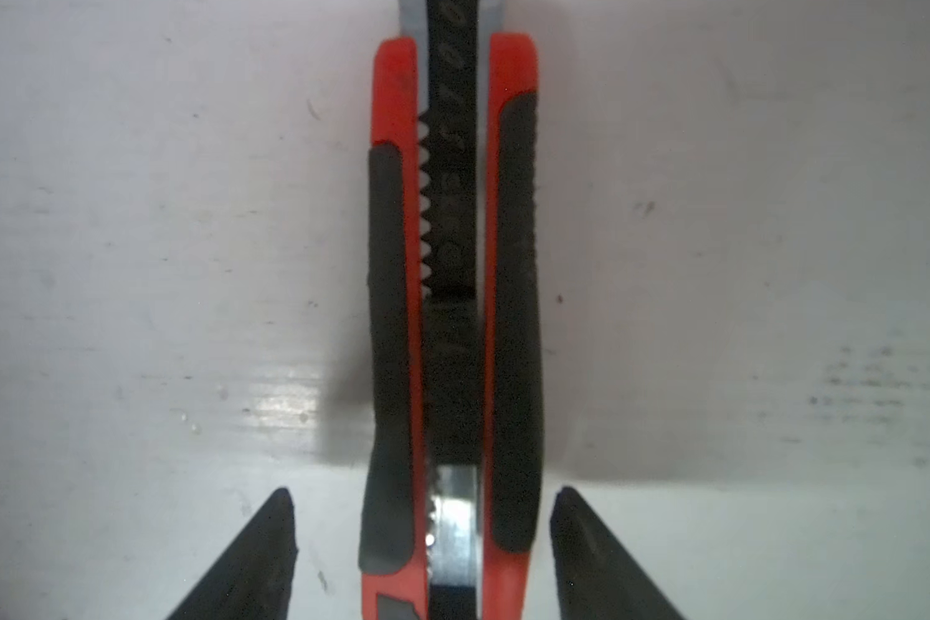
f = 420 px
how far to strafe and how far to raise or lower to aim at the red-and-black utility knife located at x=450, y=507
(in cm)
0.6 centimeters right, 0.2 centimeters up.
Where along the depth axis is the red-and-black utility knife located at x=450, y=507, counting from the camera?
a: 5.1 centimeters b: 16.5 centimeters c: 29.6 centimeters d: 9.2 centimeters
d
